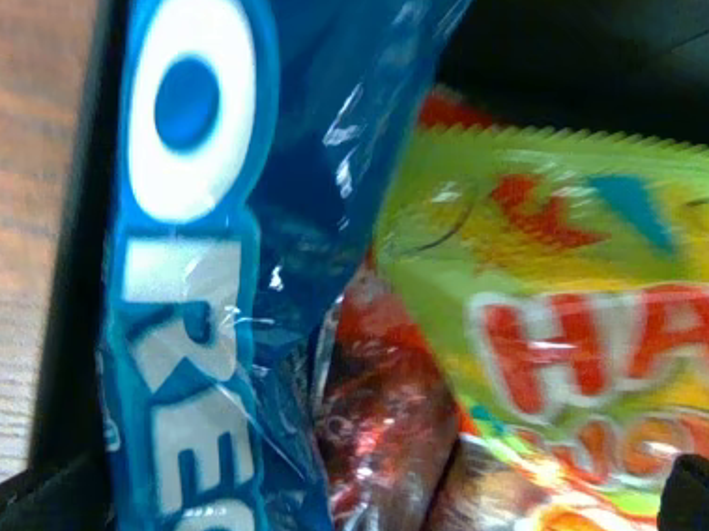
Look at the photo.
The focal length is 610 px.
How far away does the point at (66,21) sit from the point where this was shot?

163 mm

How far are the point at (66,21) and the point at (77,96) from each other?

20 mm

I want to know how far the point at (25,393) is from the camera.

163 mm

Checking: how far is the point at (70,225) from my camera right now?

164 mm

Give me the depth of the point at (2,346).

162 mm

Camera distance of the point at (100,27)?

164 mm

